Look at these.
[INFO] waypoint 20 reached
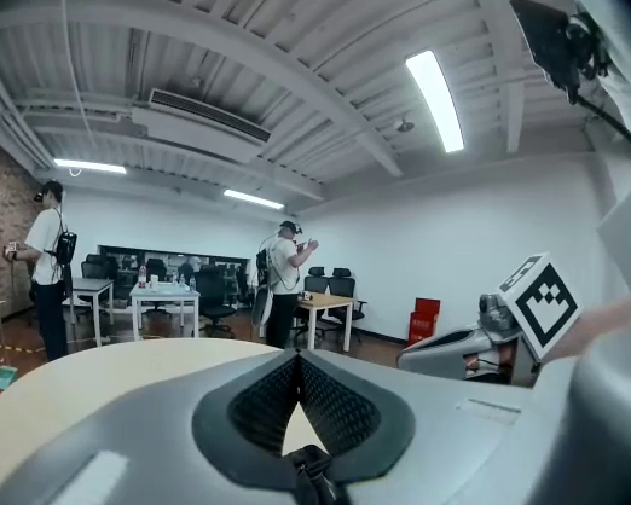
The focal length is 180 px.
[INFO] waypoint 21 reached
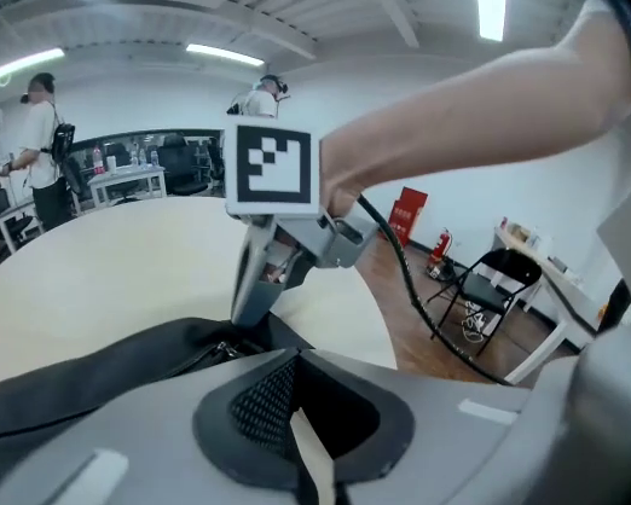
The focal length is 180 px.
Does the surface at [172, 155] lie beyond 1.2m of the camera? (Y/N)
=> Y
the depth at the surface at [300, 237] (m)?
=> 0.16m
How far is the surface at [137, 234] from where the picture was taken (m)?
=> 0.35m
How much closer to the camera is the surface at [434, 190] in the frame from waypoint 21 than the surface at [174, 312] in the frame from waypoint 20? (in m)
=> 0.85m
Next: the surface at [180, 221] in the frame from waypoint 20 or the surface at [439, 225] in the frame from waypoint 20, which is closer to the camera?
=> the surface at [439, 225] in the frame from waypoint 20
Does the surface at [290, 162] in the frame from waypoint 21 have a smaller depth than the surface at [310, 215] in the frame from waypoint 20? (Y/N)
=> Y
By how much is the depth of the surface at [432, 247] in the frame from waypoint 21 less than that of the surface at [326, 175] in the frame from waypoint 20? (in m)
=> 1.00m
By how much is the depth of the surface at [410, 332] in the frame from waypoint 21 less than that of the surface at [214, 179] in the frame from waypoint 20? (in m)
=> 2.28m
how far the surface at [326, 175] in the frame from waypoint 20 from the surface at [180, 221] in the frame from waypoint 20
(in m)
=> 3.36m
